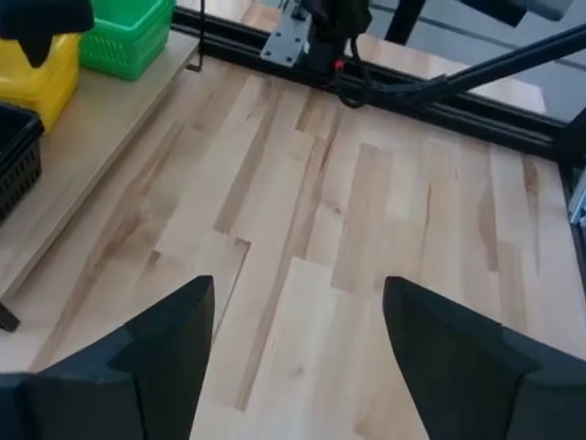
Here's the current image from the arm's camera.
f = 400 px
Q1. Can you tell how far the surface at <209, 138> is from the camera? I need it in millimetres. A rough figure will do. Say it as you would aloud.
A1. four hundred ninety millimetres

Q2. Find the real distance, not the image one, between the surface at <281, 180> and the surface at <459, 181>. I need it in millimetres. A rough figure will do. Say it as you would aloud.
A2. two hundred forty millimetres

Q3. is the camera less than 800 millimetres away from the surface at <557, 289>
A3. yes

